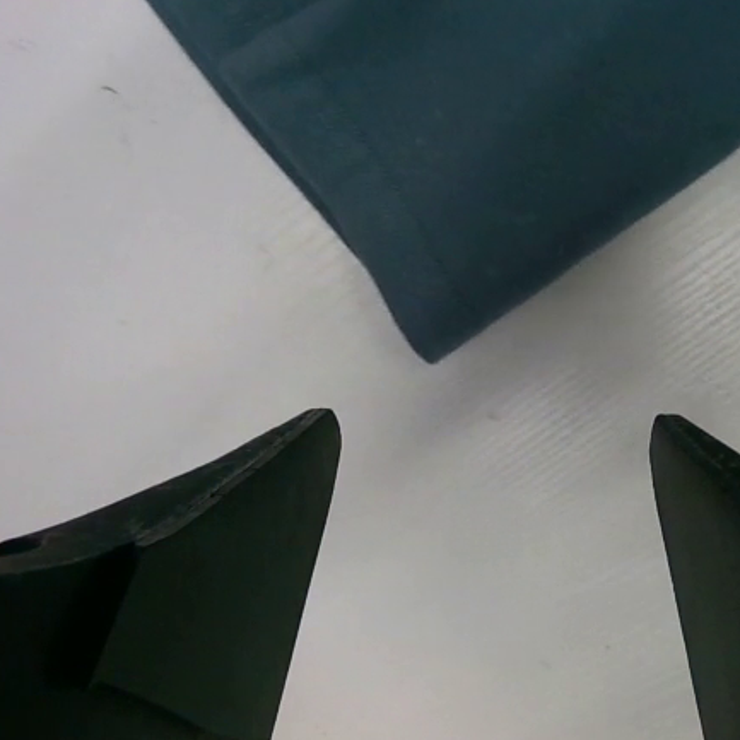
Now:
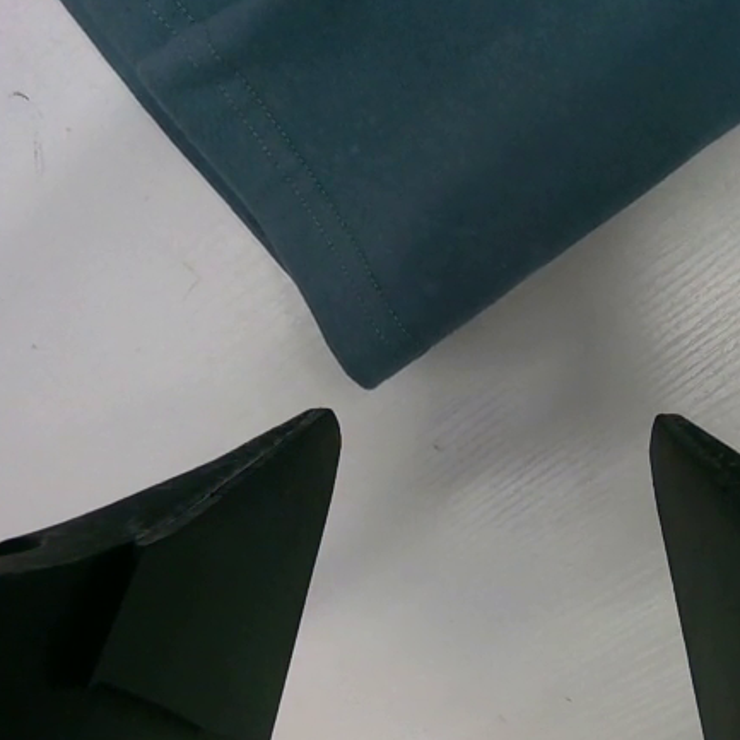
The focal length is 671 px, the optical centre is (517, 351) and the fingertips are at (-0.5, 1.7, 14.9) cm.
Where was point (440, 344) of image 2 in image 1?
[498, 322]
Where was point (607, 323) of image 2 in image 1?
[652, 304]
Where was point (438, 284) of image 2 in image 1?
[499, 268]
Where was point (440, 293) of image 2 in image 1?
[500, 276]
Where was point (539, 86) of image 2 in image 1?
[596, 83]
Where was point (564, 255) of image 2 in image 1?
[614, 241]
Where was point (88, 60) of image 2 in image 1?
[172, 57]
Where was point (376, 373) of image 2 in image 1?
[439, 349]
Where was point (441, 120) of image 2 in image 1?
[503, 115]
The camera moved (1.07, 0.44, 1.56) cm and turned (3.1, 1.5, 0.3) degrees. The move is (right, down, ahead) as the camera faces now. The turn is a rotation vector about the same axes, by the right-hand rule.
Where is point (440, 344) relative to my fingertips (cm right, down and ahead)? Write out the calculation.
Match in image 1: (498, 322)
Lens distortion: small
Corrected for the turn = (498, 322) rotated by (-3.1, -1.5, -0.3) degrees = (480, 358)
Shift in x = 480 - 440 = 40 px
Pixels from centre = 480 - 517 = -37 px
Depth = (focal length * move right - pixels from centre * move ahead) / shift = (671 * 1.07 - (-37) * 1.56) / 40 = (717.97 - (-57.72)) / 40 = 775.69 / 40 = 19.4 cm
Right of the camera = (x - centre x) * depth / focal length = (440 - 517) * 19.4 / 671 = -2.2 cm
Down from the camera = (y - centre y) * depth / focal length = (344 - 351) * 19.4 / 671 = -0.2 cm
From the fingertips = (right, down, depth) - fingertips = (-2.2, -0.2, 19.4) - (-0.5, 1.7, 14.9) = (-1.7, -1.9, 4.5) cm
Between the fingers? no
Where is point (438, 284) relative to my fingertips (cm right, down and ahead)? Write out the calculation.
Match in image 1: (499, 268)
Lens distortion: small
Corrected for the turn = (499, 268) rotated by (-3.1, -1.5, -0.3) degrees = (481, 305)
Shift in x = 481 - 438 = 43 px
Pixels from centre = 481 - 517 = -36 px
Depth = (focal length * move right - pixels from centre * move ahead) / shift = (671 * 1.07 - (-36) * 1.56) / 43 = (717.97 - (-56.16)) / 43 = 774.13 / 43 = 18.0 cm
Right of the camera = (x - centre x) * depth / focal length = (438 - 517) * 18.0 / 671 = -2.1 cm
Down from the camera = (y - centre y) * depth / focal length = (284 - 351) * 18.0 / 671 = -1.8 cm
From the fingertips = (right, down, depth) - fingertips = (-2.1, -1.8, 18.0) - (-0.5, 1.7, 14.9) = (-1.6, -3.5, 3.1) cm
Between the fingers? no
